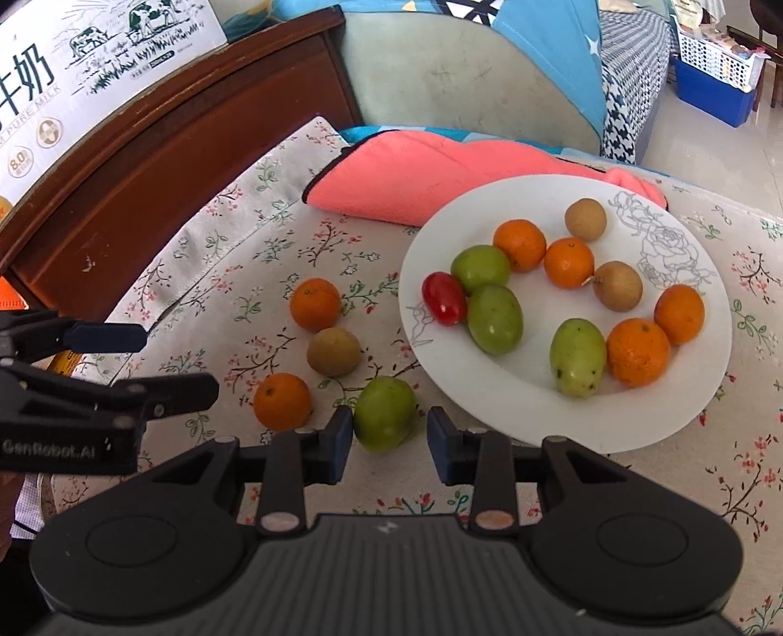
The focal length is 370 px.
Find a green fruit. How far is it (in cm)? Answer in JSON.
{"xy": [384, 411], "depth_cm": 14.0}
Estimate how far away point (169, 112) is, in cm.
25.6
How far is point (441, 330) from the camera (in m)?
0.189
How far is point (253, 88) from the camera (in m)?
0.316
